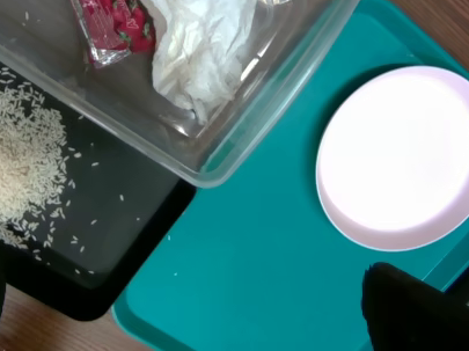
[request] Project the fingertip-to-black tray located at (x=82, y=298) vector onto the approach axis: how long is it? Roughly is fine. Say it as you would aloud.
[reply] Twenty-one centimetres.
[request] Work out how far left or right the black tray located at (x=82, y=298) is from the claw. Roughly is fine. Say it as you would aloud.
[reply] Eleven centimetres left.
